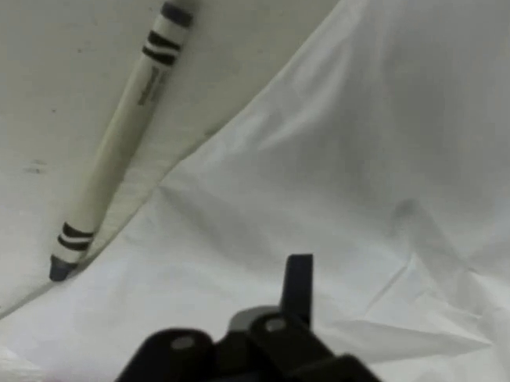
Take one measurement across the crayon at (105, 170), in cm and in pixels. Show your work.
Real span ≈ 8.9 cm
Edge pixels: (57, 280), (179, 7)
Span in the image = √((179 − 57)² + (280 − 7)²) = 299 px
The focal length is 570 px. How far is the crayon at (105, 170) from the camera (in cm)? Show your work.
Depth = focal length × real span ÷ span in the image = 570 × 8.9 ÷ 299 = 17.0 cm
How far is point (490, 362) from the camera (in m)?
0.20
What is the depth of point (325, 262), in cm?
18.4
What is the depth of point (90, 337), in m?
0.19
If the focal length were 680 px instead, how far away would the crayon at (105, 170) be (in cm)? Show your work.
Depth = focal length × real span ÷ span in the image = 680 × 8.9 ÷ 299 = 20.2 cm
